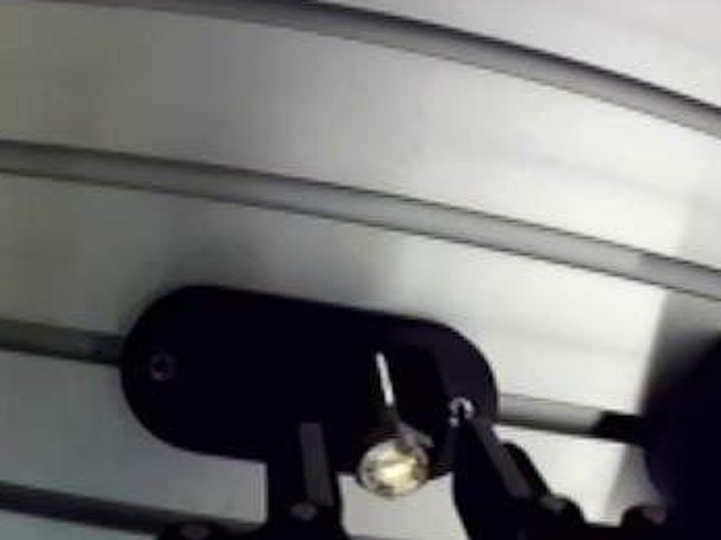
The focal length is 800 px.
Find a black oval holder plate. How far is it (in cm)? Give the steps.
Location: (248, 362)
Opposite edges: (121, 356), (492, 415)
Size in pixels = sqrt((492 - 121)**2 + (415 - 356)**2) = 376 px
Actual size ~ 10.4 cm
Distance = focal length * actual size / size in pixels = 800 * 10.4 / 376 = 22.1 cm
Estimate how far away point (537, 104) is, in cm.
20.5
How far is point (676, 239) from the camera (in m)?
0.21
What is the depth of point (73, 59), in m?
0.20
